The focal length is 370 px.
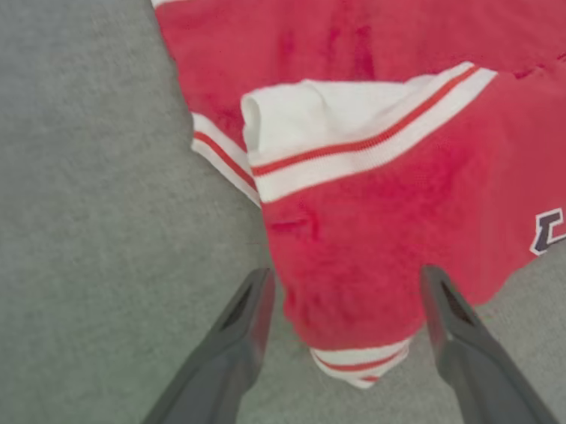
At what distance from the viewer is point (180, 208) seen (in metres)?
0.182

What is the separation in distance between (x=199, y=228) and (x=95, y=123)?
7.2 centimetres

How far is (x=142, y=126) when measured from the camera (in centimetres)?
19.4

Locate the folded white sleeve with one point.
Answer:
(324, 117)

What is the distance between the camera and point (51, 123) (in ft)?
0.629

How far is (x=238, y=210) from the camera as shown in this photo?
18.3 centimetres

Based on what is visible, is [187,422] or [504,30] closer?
[187,422]

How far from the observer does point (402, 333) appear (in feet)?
0.480

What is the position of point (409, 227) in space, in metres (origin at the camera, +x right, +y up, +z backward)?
(0.058, -0.007, -0.162)

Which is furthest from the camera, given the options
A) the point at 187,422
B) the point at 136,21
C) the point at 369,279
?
the point at 136,21

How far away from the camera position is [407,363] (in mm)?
169

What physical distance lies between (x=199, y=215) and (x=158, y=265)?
1.10 inches

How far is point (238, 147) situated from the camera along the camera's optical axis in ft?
0.612

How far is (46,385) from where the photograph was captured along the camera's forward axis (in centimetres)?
15.7

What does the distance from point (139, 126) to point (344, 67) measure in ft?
0.361

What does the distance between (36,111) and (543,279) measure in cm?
27.5

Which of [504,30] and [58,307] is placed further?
[504,30]

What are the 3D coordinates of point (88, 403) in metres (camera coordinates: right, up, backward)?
(-0.074, -0.074, -0.156)
